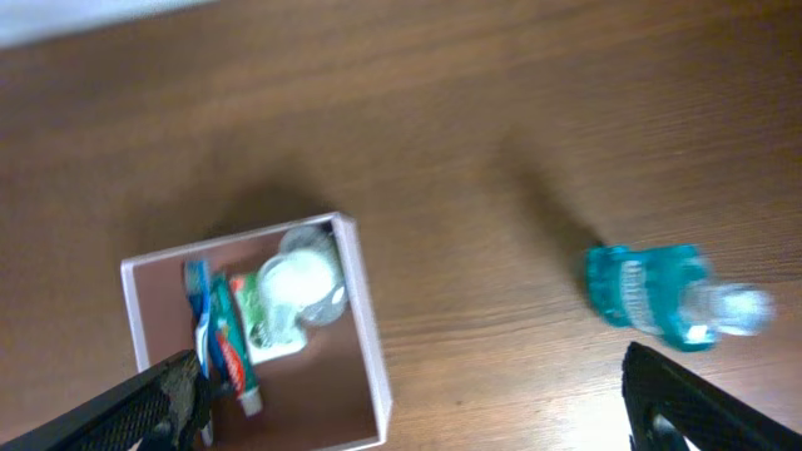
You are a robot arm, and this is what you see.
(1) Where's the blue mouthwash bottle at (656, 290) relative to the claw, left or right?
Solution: Right.
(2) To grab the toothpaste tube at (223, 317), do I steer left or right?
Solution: Left.
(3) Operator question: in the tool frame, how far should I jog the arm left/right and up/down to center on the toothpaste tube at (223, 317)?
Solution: Left: 7.0 inches, down: 7.4 inches.
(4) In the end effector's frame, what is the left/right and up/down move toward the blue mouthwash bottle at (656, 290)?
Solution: Right: 7.4 inches, down: 3.8 inches.
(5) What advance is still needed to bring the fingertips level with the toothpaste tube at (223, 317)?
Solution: 10.4 inches.
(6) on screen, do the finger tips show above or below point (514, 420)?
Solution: Above.
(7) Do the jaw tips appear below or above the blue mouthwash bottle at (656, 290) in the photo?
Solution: Below.
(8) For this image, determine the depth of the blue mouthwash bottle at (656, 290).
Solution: 11.6 inches.
